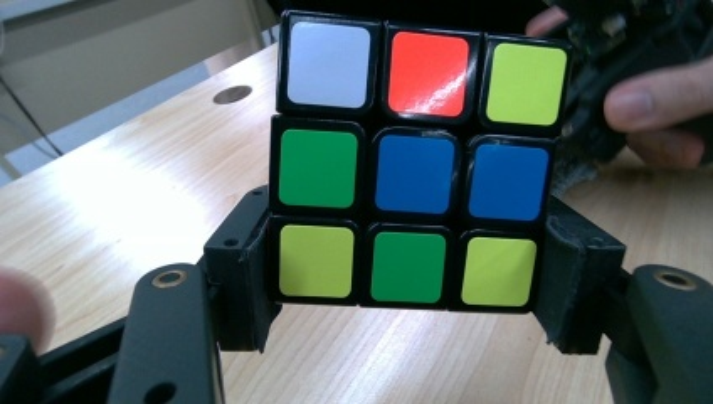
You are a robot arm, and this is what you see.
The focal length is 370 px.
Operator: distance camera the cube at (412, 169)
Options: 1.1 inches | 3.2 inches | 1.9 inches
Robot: 3.2 inches
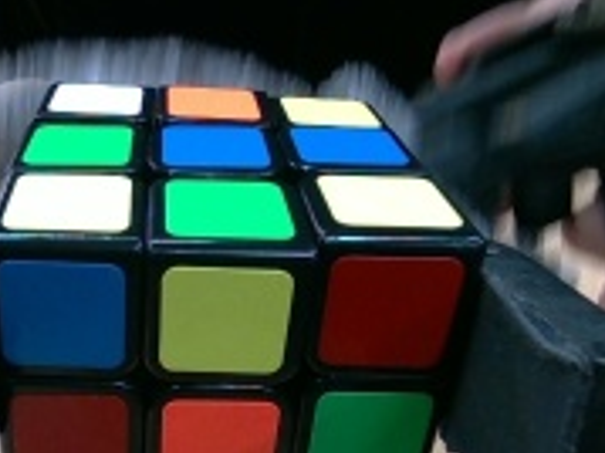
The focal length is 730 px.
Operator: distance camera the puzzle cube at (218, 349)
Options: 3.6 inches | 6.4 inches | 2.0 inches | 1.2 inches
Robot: 3.6 inches
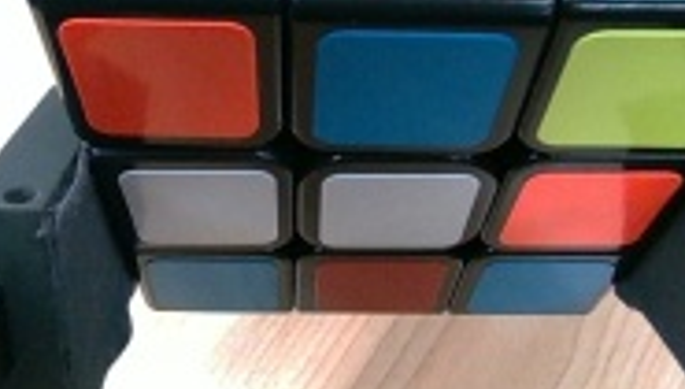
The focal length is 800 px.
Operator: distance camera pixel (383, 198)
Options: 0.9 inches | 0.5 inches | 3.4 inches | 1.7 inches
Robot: 3.4 inches
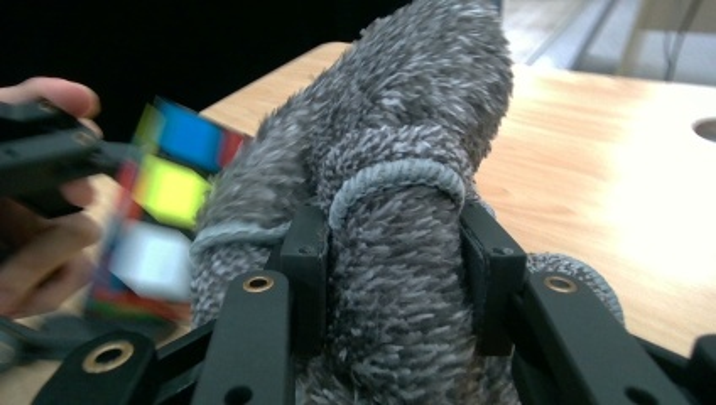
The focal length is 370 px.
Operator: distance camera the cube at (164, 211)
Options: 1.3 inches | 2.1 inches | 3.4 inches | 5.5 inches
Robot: 5.5 inches
